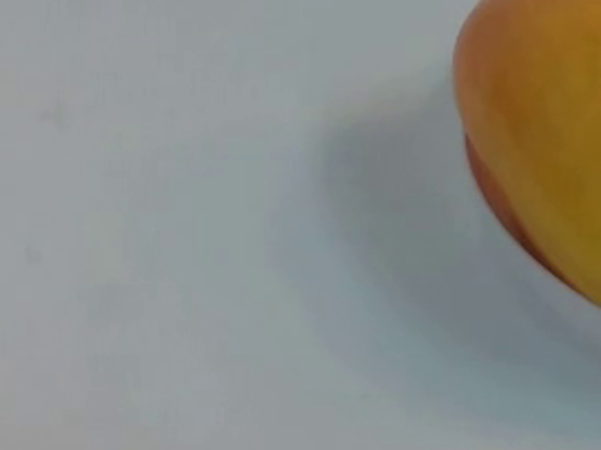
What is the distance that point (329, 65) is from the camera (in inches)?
15.94

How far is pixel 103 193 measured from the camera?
0.365 metres

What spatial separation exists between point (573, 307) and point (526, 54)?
57 millimetres

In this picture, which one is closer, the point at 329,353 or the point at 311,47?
the point at 329,353

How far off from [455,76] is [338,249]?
52mm

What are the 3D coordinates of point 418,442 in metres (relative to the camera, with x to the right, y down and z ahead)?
(0.025, 0.047, 0.285)

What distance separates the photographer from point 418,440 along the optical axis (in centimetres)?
28.5

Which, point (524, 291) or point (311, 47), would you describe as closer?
point (524, 291)

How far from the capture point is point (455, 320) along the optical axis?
314 millimetres

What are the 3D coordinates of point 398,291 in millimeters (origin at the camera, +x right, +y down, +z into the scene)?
(24, 16, 323)

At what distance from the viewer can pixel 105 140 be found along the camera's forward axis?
385 mm

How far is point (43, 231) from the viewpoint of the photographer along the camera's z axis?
355 millimetres

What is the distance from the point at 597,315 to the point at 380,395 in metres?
0.051

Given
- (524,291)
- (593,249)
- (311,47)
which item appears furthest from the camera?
(311,47)

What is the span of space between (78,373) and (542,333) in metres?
0.108

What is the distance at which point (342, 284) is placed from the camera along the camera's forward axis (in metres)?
0.327

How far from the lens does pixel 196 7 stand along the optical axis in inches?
17.24

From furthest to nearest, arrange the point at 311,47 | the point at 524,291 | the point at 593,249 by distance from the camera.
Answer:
1. the point at 311,47
2. the point at 524,291
3. the point at 593,249

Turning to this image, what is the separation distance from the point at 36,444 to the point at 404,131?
139mm

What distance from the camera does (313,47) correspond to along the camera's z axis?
413 mm

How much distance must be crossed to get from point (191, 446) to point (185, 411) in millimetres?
11

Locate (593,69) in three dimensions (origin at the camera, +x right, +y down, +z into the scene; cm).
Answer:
(6.2, -3.3, 28.6)
